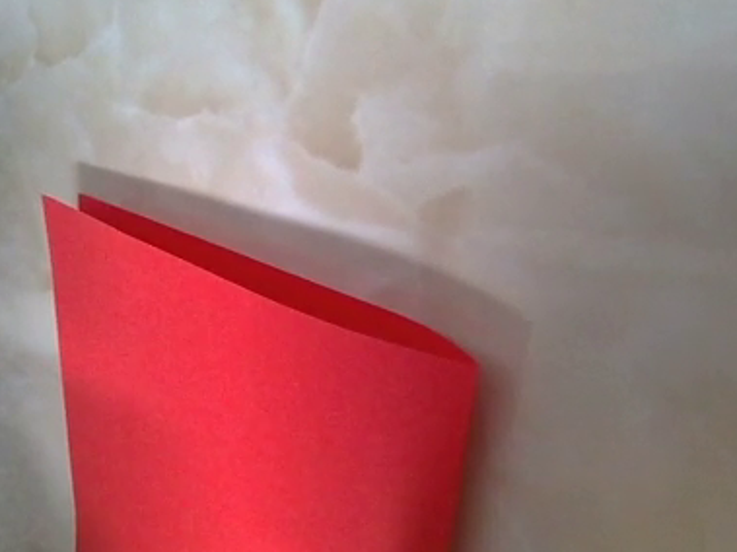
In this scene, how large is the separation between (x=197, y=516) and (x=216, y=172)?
60 millimetres

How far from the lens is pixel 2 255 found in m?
0.178

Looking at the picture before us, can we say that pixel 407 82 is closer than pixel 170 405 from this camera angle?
Yes

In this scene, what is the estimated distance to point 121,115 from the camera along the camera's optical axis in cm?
14.0

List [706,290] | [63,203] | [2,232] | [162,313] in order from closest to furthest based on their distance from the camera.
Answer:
[706,290]
[162,313]
[63,203]
[2,232]

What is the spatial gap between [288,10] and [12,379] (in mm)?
118

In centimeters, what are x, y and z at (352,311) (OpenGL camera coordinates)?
(-0.2, -0.5, -10.4)

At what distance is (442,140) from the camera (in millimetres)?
93

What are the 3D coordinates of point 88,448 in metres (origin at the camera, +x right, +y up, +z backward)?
(-0.057, -0.036, -0.159)

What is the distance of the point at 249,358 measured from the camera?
118mm

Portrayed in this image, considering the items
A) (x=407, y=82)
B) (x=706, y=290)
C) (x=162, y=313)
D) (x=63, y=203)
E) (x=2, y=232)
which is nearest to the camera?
(x=706, y=290)

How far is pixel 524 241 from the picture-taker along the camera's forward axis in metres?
0.087

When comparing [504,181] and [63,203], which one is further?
[63,203]

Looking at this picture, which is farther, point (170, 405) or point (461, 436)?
point (170, 405)

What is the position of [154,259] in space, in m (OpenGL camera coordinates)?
(-0.036, 0.002, -0.132)

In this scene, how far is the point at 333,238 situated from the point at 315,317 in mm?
11

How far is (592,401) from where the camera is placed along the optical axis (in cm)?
8.2

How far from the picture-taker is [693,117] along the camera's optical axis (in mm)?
73

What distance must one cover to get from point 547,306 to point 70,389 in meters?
0.113

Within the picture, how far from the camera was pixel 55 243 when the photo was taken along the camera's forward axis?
0.157m

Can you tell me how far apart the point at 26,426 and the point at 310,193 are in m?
0.110

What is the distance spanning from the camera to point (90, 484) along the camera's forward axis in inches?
6.31
